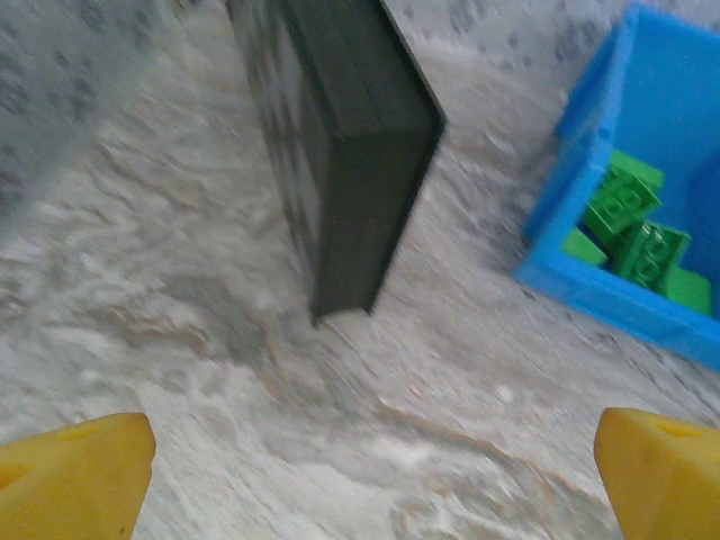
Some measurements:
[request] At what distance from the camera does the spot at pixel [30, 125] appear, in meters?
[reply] 0.36
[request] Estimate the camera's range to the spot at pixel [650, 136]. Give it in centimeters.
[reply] 42
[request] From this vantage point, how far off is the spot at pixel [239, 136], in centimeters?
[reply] 38
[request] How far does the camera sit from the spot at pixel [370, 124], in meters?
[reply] 0.16
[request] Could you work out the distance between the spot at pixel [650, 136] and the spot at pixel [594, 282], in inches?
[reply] 9
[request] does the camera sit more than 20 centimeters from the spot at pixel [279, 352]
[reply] Yes.
